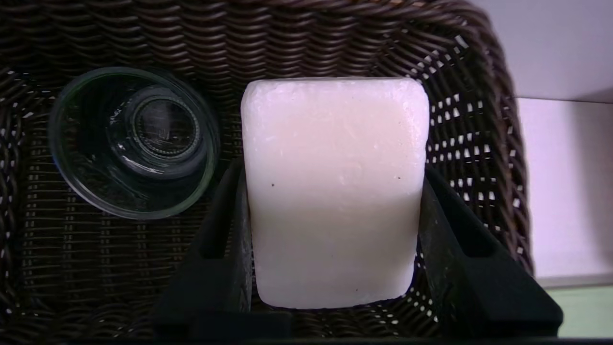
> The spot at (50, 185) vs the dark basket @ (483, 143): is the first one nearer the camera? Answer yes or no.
no
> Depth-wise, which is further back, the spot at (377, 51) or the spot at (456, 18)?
spot at (377, 51)
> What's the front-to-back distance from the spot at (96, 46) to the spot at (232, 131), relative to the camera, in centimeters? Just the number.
6.2
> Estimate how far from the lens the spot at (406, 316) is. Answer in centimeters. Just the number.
18.0
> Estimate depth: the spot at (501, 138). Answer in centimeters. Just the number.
14.8
